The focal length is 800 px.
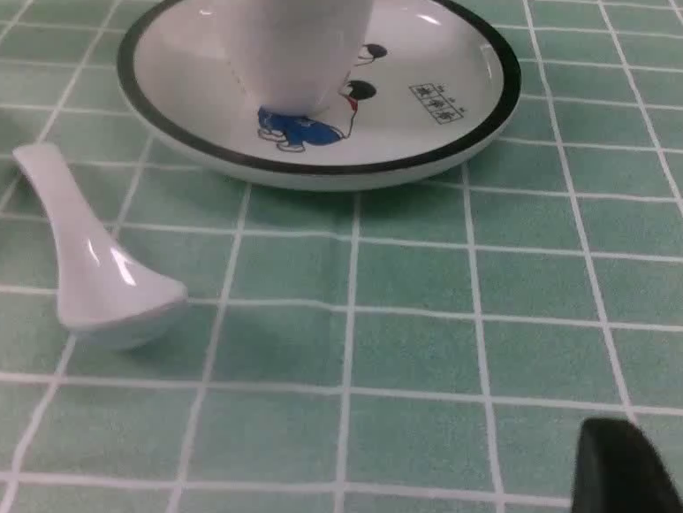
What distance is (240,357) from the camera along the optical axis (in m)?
0.284

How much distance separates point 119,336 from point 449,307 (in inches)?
4.69

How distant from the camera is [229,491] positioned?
0.806 feet

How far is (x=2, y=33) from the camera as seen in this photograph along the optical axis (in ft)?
1.458

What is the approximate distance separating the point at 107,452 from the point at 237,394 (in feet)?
0.144

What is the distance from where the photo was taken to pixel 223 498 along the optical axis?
0.244m

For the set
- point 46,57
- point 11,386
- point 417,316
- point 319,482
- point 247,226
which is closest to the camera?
point 319,482

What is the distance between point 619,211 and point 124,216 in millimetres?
214

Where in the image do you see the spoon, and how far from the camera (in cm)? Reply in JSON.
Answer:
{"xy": [94, 263], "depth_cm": 30.3}

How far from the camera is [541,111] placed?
40.9cm

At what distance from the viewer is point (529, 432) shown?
263 mm

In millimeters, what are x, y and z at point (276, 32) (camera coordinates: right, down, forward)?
(-27, -94, 341)

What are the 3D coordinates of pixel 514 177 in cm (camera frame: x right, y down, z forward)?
(8.0, -3.7, 36.7)

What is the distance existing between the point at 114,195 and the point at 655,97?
0.281 m

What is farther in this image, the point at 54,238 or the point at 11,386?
the point at 54,238

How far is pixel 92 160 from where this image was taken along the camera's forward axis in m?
0.365

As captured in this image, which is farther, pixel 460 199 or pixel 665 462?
pixel 460 199

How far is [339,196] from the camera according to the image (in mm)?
352
